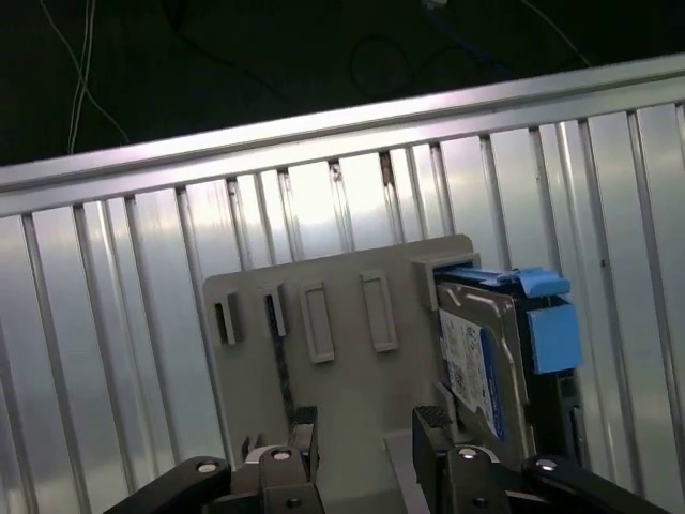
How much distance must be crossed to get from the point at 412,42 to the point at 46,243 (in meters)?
1.104

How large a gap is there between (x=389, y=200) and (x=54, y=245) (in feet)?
0.852

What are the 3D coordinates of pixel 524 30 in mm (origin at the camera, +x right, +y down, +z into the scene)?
(512, -638, 1161)

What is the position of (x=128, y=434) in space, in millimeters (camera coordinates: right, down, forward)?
(-164, 135, 328)

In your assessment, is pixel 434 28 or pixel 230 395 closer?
pixel 230 395

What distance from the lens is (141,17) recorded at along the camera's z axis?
3.728 ft

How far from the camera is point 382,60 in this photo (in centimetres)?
115.6

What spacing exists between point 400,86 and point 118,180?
995 millimetres

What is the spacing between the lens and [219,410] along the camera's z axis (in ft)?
1.082

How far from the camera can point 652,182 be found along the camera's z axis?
1.095 ft

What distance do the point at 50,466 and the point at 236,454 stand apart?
0.145 meters

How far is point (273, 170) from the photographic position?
326 mm

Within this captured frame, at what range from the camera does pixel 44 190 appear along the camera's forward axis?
1.059ft

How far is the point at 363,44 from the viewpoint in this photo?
1.153 metres

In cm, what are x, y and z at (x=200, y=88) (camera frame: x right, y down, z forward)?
(-37.8, -47.1, 114.9)

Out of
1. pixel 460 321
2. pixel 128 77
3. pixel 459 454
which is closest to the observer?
pixel 459 454

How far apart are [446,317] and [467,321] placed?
0.135 feet

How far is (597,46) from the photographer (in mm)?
1169

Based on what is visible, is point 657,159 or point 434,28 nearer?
point 657,159

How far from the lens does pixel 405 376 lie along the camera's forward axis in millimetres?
322

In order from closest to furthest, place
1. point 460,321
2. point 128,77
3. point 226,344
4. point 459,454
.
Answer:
point 459,454 < point 460,321 < point 226,344 < point 128,77

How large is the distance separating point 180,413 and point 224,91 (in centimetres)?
102.4

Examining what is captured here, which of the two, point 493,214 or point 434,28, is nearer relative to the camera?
point 493,214
